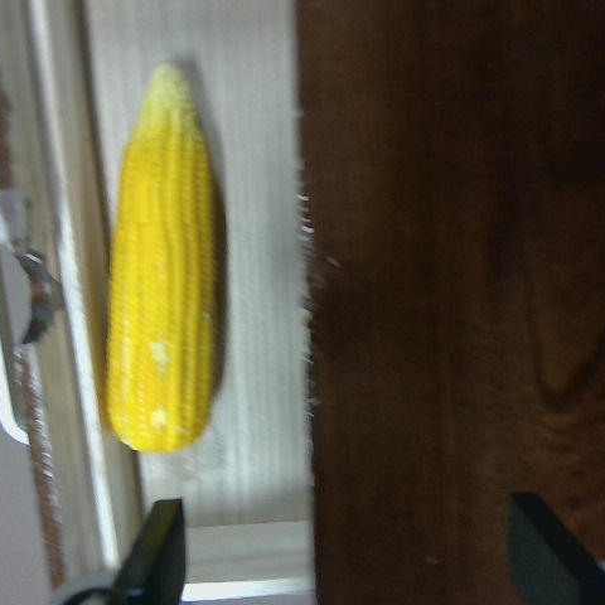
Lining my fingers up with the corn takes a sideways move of 74 millimeters left.
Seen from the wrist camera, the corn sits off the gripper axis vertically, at 64 millimeters up.
